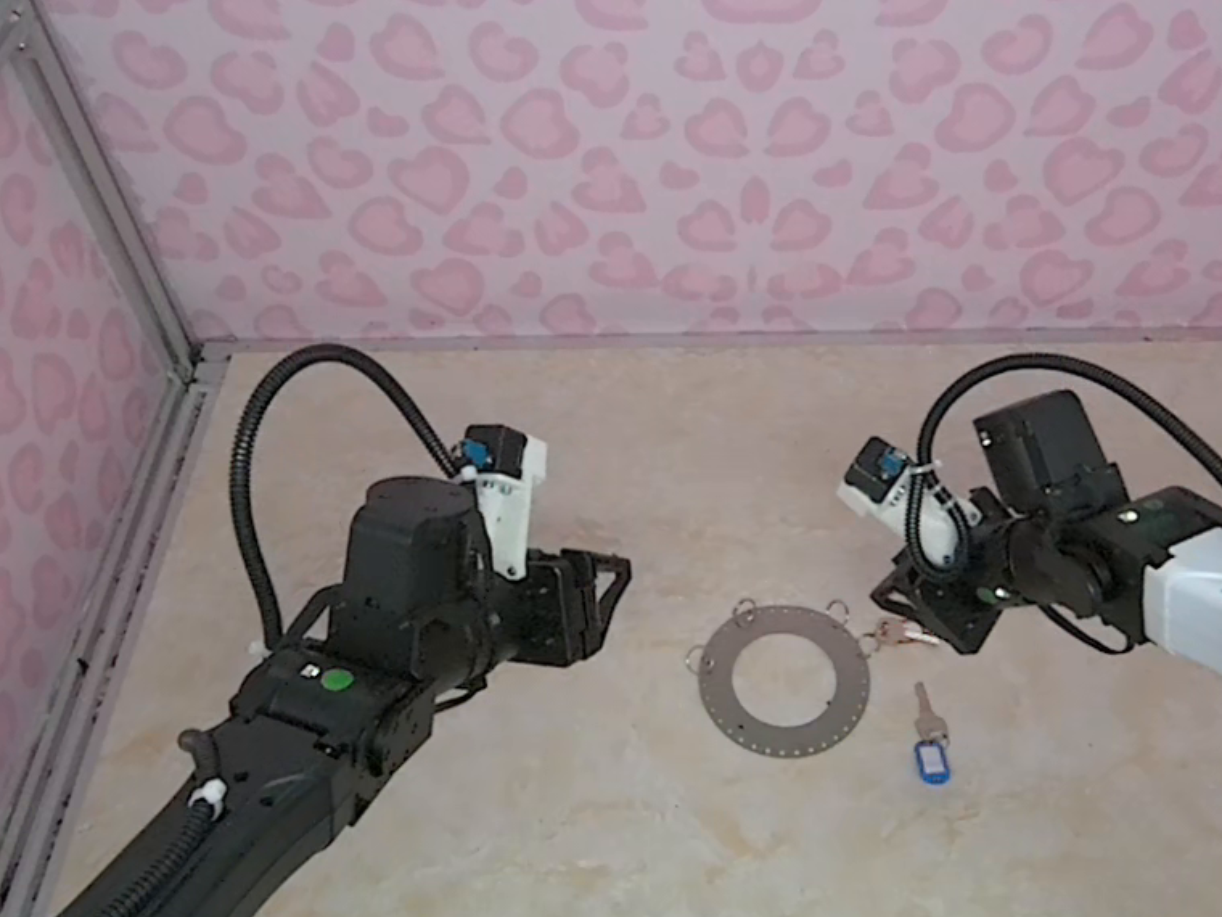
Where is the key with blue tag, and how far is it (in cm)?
(933, 766), 92.9 cm
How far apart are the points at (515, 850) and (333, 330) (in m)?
0.60
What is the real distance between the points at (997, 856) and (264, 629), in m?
0.56
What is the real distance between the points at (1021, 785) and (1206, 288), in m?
0.57
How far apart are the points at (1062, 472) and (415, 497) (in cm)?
36.7
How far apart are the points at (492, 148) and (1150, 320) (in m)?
0.69
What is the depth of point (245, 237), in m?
1.16
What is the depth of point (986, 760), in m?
0.94
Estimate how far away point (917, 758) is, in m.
0.94
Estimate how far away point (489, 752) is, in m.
0.95
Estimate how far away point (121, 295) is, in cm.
116.6
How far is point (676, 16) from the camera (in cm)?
99.7
